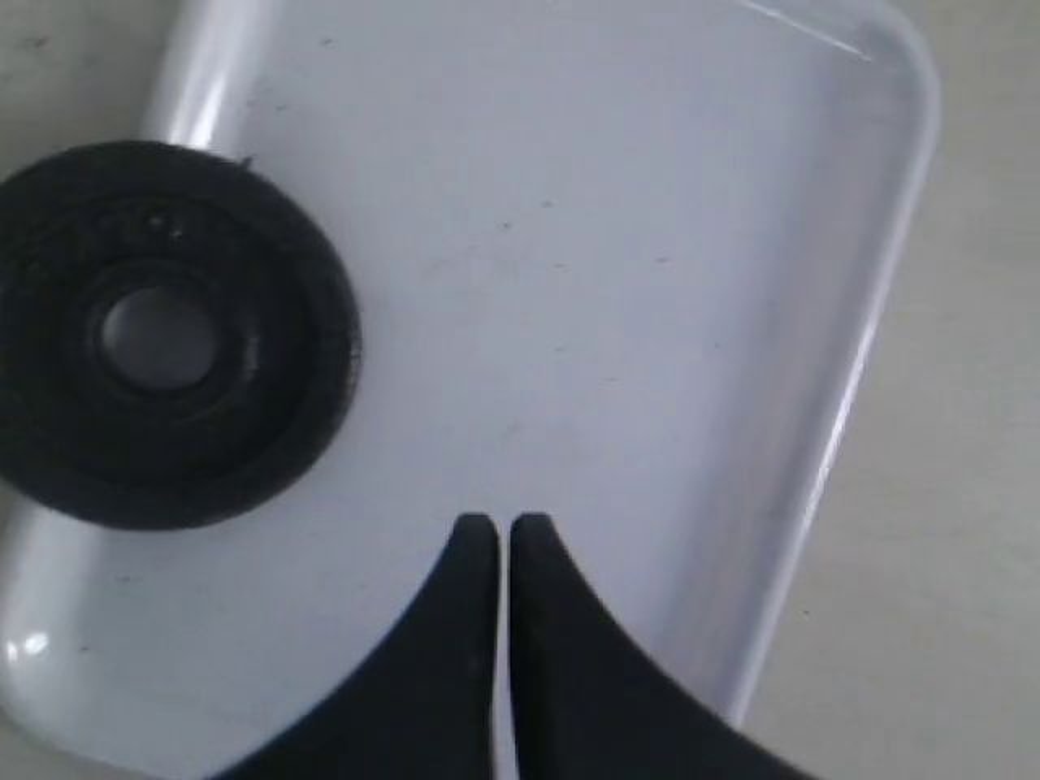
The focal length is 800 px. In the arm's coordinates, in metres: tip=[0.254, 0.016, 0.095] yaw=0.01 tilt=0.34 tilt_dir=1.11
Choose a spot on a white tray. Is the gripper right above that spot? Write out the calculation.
White tray: at (615, 220)
Spot straight below the gripper: (446, 449)
Offset right in the picture ≈ 0.047 m
Offset up in the picture ≈ 0.066 m
Picture right, in the arm's axes = (cos(yaw), sin(yaw)) = (cos(0.01), sin(0.01)) = (1.000, 0.010)
Picture up, in the arm's axes = (-sin(yaw), cos(yaw)) = (-0.010, 1.000)
Move = offset right * picture right + offset up * picture up = 0.047 * (1.000, 0.010) + 0.066 * (-0.010, 1.000) = (0.046, 0.066) m
New position = tip + move = (0.254, 0.016) + (0.046, 0.066) = (0.300, 0.082) m
Distance to move = sqrt(0.046^2 + 0.066^2) = 0.080 m
Lined up (within 0.02 m)? 0.080 >= 0.02, so no
